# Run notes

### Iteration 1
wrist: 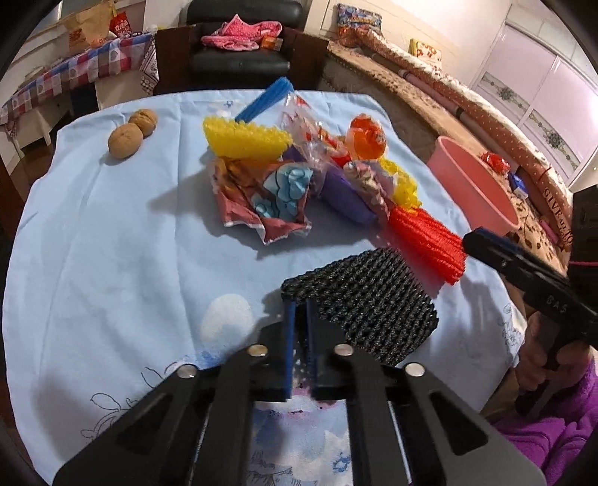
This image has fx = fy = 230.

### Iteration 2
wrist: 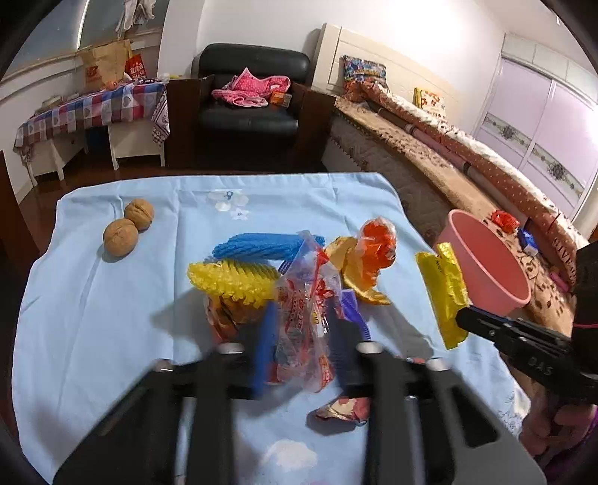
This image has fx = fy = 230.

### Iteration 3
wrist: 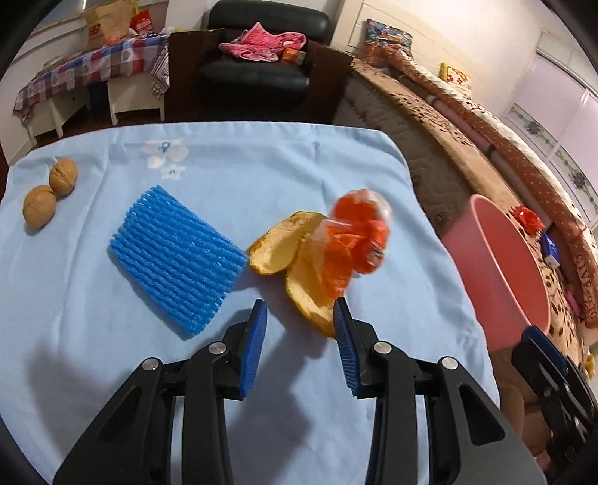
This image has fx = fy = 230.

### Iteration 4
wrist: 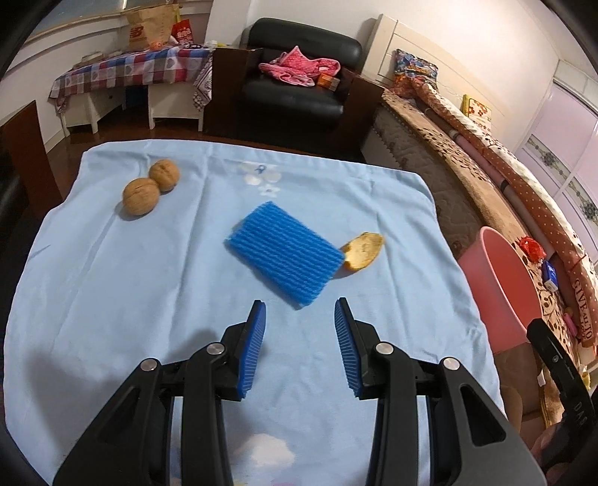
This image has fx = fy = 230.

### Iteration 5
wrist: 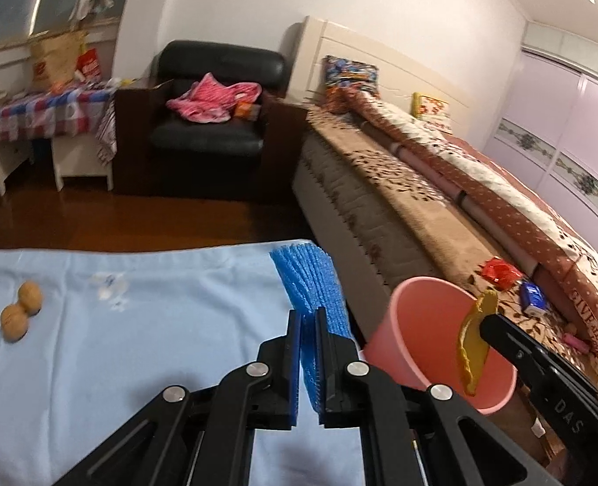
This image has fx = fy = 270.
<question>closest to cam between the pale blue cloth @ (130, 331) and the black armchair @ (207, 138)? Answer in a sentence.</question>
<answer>Looking at the pale blue cloth @ (130, 331) and the black armchair @ (207, 138), the camera sits closer to the pale blue cloth.</answer>
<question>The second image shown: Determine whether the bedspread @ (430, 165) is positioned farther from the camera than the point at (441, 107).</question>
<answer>No</answer>
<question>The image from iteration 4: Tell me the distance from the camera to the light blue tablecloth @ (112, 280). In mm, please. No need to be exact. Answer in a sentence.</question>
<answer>The z-distance from the camera to the light blue tablecloth @ (112, 280) is 140 mm.</answer>
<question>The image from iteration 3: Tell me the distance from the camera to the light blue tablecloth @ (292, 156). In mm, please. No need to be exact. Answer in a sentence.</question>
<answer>The estimated depth of the light blue tablecloth @ (292, 156) from the camera is 208 mm.</answer>
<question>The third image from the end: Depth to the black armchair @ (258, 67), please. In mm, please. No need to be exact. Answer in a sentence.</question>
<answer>From where the picture was taken, the black armchair @ (258, 67) is about 854 mm away.</answer>
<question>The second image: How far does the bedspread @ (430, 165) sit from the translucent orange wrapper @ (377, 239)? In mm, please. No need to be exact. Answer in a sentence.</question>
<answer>From the translucent orange wrapper @ (377, 239) to the bedspread @ (430, 165) it is 629 mm.</answer>
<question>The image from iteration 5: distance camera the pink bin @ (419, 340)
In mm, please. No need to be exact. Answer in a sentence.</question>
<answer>Along the camera's viewing axis, the pink bin @ (419, 340) is 412 mm out.</answer>
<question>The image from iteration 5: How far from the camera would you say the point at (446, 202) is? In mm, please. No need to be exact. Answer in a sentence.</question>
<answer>Looking through the camera, the point at (446, 202) is about 719 mm away.</answer>
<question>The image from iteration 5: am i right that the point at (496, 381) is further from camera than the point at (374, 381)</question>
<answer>Yes</answer>
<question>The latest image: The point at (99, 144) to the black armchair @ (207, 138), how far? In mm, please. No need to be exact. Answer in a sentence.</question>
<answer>From the point at (99, 144) to the black armchair @ (207, 138) it is 544 mm.</answer>
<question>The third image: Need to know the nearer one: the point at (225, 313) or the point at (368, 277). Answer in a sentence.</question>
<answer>Of the point at (225, 313) and the point at (368, 277), the shallower in depth is the point at (225, 313).</answer>
